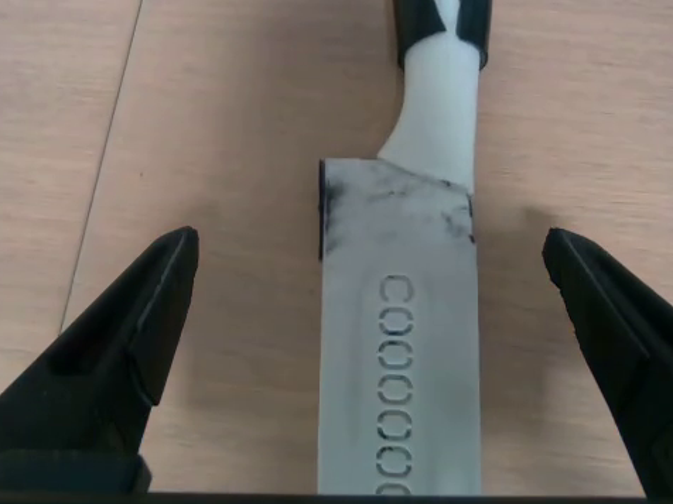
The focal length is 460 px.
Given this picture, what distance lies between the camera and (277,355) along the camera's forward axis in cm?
14.4

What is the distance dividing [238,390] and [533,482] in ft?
0.295

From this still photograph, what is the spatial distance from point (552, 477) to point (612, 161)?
104 millimetres

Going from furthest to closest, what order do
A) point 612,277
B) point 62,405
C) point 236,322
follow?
point 236,322, point 612,277, point 62,405

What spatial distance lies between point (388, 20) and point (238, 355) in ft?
0.443

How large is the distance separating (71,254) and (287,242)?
2.88 inches

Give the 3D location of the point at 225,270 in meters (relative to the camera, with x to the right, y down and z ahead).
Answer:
(-0.037, 0.006, 0.152)

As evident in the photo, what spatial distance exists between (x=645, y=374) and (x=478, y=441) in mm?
47

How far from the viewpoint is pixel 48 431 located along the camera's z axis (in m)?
0.067

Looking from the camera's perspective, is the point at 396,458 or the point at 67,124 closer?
the point at 396,458

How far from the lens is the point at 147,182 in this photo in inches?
6.39

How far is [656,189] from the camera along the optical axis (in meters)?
0.153

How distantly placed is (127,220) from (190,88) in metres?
0.055

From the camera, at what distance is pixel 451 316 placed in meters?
0.123

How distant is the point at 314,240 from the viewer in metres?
0.153

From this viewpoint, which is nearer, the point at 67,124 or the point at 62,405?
the point at 62,405

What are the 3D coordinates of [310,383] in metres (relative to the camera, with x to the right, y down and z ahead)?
(-0.008, 0.040, 0.141)

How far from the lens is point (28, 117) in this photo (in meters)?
0.170

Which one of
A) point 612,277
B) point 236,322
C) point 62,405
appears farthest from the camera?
point 236,322

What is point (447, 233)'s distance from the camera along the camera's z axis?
0.127m

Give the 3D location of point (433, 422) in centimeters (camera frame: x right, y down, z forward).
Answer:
(2.5, 4.4, 11.9)

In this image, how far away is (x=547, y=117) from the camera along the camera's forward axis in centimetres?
16.2

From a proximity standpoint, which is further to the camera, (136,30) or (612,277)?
(136,30)
